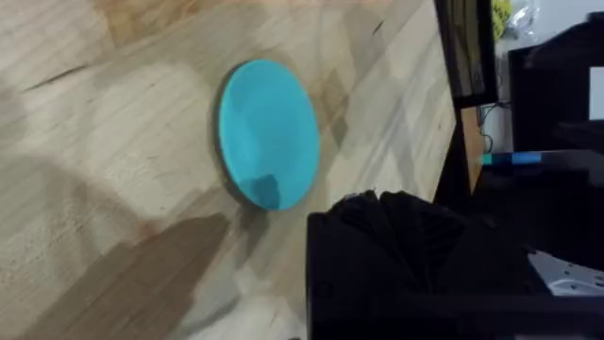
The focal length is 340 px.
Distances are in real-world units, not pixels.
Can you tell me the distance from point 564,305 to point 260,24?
0.828ft

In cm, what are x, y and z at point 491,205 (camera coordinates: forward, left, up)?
(197.6, -110.3, -18.4)

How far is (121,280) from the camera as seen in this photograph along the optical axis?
0.563ft

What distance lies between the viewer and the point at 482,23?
1051 mm

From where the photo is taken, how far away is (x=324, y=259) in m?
0.139

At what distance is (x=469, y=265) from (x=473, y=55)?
1151mm

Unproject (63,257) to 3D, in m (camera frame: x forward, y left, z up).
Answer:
(0.152, 0.104, -0.037)

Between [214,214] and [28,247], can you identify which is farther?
[214,214]

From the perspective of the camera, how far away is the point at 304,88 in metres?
0.313

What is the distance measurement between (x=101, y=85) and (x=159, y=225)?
0.078 metres

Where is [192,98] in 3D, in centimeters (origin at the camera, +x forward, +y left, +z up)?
(21.2, 6.6, 4.6)

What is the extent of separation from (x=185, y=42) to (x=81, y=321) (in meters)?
0.160

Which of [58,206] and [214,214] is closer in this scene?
[58,206]

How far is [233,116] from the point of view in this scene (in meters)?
0.230

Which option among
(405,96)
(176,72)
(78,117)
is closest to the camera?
(78,117)

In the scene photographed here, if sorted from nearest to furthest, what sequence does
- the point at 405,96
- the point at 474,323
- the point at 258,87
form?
the point at 474,323 < the point at 258,87 < the point at 405,96

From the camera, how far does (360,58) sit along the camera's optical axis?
41.4 centimetres

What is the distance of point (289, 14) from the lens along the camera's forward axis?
299 millimetres

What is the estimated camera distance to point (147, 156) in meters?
0.186

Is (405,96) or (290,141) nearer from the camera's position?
(290,141)

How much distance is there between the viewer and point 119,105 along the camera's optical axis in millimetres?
176

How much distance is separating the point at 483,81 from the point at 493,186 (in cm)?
116.5

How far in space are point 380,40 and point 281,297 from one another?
1.188 ft
